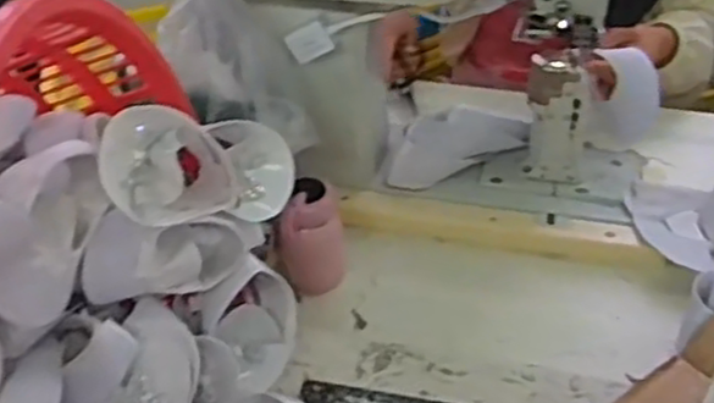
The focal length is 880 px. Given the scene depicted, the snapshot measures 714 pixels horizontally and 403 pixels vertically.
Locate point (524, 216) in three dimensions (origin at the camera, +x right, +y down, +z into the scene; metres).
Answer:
(0.225, 0.020, 1.180)

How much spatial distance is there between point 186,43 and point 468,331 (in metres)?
0.485

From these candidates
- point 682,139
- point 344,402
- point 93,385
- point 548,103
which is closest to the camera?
point 93,385

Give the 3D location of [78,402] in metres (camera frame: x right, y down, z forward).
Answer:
(-0.240, 0.173, 0.766)

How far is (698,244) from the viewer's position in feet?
3.843

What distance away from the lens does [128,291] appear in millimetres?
816

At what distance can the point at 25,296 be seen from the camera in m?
0.751

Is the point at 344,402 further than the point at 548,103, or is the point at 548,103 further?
the point at 548,103

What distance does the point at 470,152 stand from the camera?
125.3 cm

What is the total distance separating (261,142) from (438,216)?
35.0cm

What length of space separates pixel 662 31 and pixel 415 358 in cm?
70.4

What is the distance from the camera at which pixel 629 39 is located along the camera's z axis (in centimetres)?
131.1

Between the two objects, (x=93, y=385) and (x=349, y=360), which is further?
(x=349, y=360)

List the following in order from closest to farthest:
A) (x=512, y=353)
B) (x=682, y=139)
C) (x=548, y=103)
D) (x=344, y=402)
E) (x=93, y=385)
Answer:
(x=93, y=385), (x=344, y=402), (x=512, y=353), (x=548, y=103), (x=682, y=139)

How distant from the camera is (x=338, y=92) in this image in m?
1.142

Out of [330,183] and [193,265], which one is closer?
[193,265]

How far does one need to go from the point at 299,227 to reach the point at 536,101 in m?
0.380

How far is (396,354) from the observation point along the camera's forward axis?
1.007 m

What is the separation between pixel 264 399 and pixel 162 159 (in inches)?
9.69

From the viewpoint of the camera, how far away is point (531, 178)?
1.240m

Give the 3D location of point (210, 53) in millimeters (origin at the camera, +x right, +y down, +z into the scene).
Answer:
(-174, -177, 1038)

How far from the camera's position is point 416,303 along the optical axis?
1115 millimetres

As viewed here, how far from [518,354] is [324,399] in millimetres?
243
